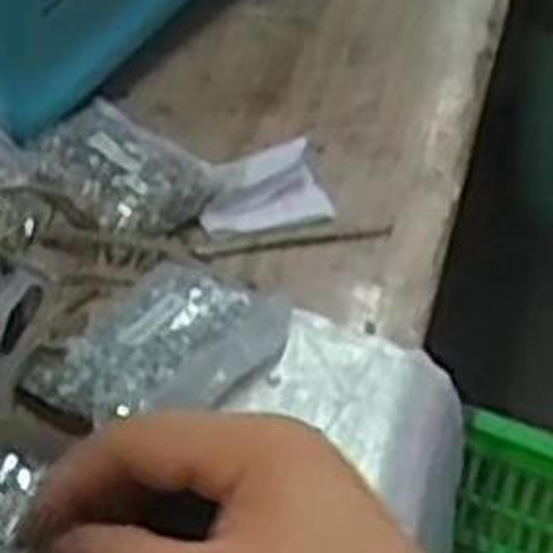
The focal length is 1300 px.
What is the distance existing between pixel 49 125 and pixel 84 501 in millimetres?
593

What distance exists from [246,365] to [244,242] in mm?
190

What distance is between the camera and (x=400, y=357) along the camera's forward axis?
781mm

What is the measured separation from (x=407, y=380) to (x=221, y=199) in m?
0.230

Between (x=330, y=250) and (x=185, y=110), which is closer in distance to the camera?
(x=330, y=250)

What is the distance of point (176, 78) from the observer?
122.9cm

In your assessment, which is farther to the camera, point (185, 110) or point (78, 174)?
point (185, 110)

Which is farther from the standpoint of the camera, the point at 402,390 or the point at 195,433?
the point at 402,390

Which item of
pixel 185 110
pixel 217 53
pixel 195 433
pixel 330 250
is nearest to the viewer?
pixel 195 433

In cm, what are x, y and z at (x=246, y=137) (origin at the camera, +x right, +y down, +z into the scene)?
(-2.6, -12.0, 113.5)

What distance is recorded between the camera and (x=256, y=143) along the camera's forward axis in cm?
114.6

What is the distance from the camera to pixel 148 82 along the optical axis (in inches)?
46.66

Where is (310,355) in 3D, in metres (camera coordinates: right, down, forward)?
(0.020, 0.046, 0.760)

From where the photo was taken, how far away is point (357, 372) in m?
0.751

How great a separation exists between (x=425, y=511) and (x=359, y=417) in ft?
0.204

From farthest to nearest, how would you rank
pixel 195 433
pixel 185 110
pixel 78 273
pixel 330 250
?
1. pixel 185 110
2. pixel 330 250
3. pixel 78 273
4. pixel 195 433

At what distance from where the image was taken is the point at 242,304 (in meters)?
0.740

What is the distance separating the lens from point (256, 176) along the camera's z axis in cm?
97.3

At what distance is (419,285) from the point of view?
0.896 m

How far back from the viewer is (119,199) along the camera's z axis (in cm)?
85.8

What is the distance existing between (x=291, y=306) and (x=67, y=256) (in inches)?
6.10

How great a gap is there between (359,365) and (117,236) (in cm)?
18.9

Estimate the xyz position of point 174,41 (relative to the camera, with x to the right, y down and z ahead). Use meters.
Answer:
(-0.102, -0.233, 1.299)
